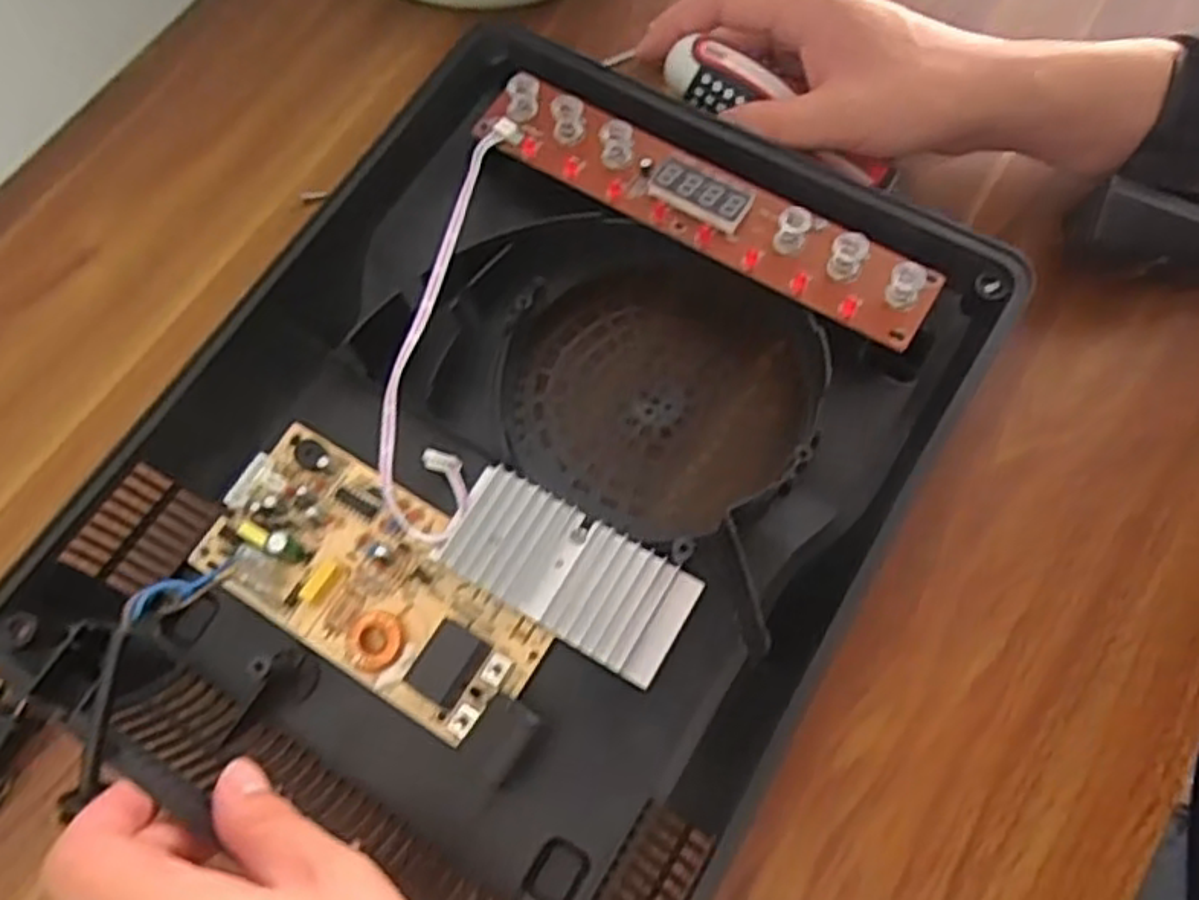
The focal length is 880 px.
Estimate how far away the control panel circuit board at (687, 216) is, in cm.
36.9
